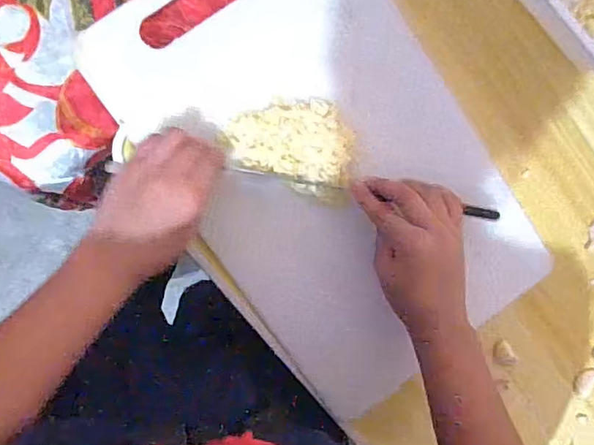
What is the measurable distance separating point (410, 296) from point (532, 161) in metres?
0.176

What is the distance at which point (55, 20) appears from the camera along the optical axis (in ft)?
1.358

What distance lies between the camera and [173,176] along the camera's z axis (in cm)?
33.7

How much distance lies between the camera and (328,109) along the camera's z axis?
1.325 feet

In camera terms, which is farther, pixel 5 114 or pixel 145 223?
pixel 5 114

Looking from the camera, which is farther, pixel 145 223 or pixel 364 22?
pixel 364 22

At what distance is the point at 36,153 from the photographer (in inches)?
16.46

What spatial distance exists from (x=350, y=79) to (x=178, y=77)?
0.135 m

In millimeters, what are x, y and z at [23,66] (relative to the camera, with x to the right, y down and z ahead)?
(-211, -121, 411)

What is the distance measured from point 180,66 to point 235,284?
0.562 feet

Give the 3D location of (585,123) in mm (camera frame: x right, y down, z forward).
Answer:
(247, -85, 459)

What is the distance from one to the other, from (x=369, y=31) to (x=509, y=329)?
10.86 inches

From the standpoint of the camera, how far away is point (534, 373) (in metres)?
0.467

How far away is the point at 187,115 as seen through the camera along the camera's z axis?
0.403 meters

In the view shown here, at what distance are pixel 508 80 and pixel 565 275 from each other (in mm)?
173

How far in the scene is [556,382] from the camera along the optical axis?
473mm

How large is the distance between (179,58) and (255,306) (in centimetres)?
19.9

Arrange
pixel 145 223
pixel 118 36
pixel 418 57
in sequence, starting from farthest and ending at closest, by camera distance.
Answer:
pixel 418 57
pixel 118 36
pixel 145 223

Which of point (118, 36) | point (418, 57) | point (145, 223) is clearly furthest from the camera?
point (418, 57)

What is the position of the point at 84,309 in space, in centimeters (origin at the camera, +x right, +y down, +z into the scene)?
(-13.2, 5.4, 33.1)

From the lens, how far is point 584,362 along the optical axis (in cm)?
47.4

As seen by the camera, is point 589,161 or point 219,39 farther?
point 589,161

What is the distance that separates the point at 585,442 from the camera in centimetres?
48.2
